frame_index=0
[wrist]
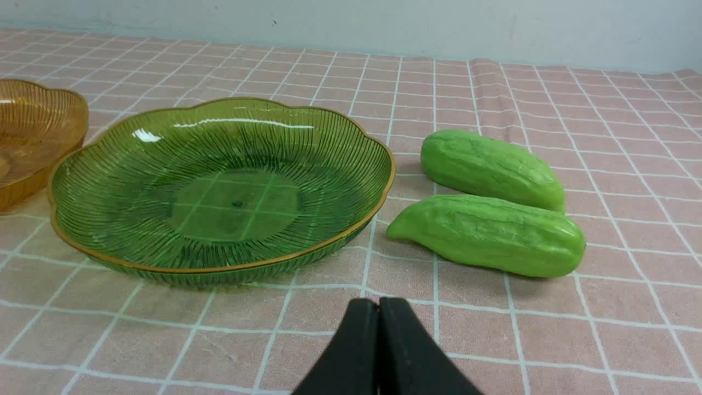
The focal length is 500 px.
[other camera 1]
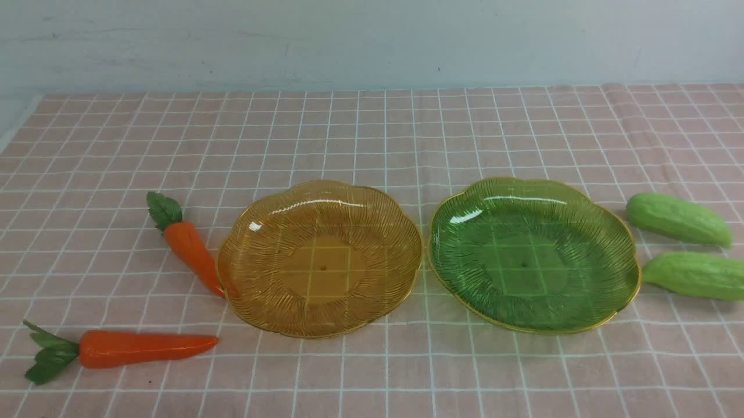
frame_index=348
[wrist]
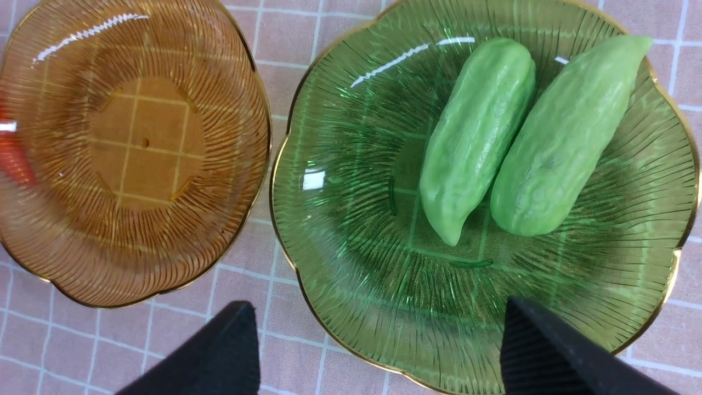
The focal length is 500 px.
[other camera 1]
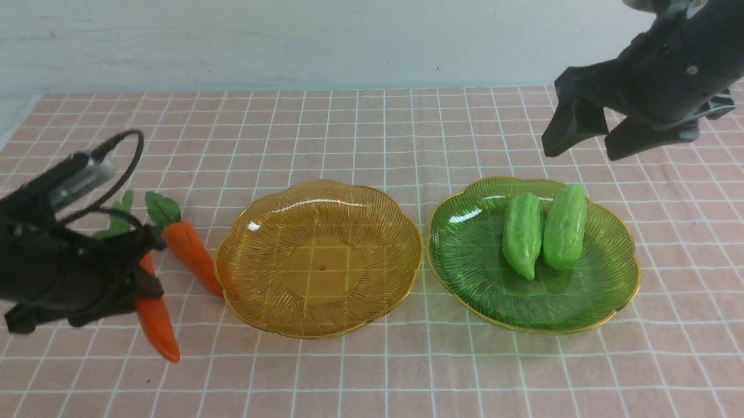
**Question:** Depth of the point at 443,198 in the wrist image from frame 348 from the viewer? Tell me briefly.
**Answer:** Somewhere near 12.0 inches.

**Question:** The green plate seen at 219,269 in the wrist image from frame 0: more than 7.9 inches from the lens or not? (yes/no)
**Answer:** Yes.

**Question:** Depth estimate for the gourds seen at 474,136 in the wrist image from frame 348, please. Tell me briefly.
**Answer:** 11.7 inches.

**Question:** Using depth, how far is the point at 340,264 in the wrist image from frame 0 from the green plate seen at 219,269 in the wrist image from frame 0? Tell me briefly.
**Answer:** Estimated: 3.7 inches.

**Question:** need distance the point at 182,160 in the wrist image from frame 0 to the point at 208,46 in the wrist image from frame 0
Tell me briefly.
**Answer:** About 13.9 inches apart.

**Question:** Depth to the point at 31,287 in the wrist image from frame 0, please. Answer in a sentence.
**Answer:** It's about 12.8 inches away.

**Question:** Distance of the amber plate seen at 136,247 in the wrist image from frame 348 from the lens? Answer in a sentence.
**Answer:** The amber plate seen at 136,247 in the wrist image from frame 348 sits about 15.8 inches away.

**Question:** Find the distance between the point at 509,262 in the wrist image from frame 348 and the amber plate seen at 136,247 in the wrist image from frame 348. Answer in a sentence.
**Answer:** The distance is about 11.4 inches.

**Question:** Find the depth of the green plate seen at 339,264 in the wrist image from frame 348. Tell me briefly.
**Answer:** Estimated at 13.9 inches.

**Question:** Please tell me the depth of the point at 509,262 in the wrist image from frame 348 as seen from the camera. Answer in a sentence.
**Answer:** It's 13.2 inches away.

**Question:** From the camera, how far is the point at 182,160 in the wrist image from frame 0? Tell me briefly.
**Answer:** Approximately 17.7 inches.

